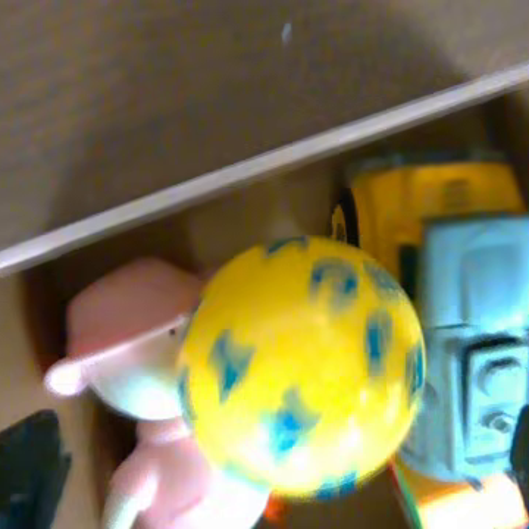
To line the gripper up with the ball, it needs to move 2 millimeters right.
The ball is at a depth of 98 millimeters.
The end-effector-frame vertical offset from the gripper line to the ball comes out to 12 millimeters up.
